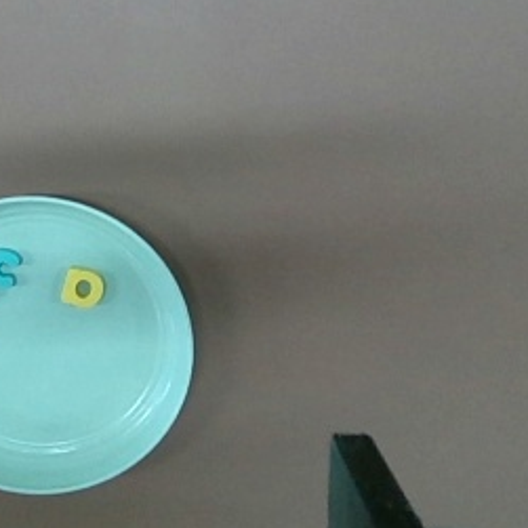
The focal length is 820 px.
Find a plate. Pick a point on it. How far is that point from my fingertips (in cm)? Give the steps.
Where the fingertips would meet: pixel (92, 452), depth: about 16.4 cm
Plate: pixel (36, 392), depth: about 53.6 cm
Ahead = object depth - fingertip depth = 53.6 - 16.4 = 37.2 cm
Right of the fingertips: about -6.0 cm
Down from the fingertips: about 10.1 cm
Total distance = sqrt(ahead^2 + right^2 + down^2) = sqrt(37.2^2 + (-6.0)^2 + 10.1^2) = 39.0 cm
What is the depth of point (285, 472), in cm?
54.7
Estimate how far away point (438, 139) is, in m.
0.511
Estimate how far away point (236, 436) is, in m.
0.544
